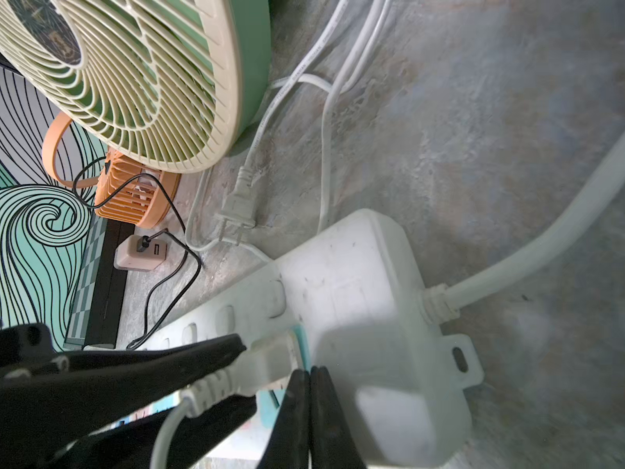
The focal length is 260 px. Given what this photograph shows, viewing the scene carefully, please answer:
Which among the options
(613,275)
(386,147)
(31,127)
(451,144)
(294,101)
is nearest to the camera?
(613,275)

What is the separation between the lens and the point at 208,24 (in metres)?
0.13

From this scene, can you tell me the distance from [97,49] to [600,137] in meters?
0.25

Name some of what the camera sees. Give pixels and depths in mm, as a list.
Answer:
- white plug [264, 363]: 108 mm

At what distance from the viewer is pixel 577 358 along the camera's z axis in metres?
0.08

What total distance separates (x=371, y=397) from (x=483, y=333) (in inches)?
1.91

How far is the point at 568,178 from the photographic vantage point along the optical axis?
0.09m

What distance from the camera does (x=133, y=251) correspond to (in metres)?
0.29

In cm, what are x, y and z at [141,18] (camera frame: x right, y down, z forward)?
(-9.1, -10.7, 13.6)

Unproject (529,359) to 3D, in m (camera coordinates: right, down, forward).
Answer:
(0.074, 0.040, 0.092)

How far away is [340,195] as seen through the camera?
6.12 inches

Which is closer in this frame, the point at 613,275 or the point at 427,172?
the point at 613,275

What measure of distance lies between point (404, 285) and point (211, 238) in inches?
8.06

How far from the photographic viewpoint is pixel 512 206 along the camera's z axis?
3.98 inches

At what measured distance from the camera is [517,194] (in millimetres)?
101

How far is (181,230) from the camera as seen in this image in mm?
306

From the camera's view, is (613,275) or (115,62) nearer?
(613,275)

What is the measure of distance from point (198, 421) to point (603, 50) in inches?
7.43
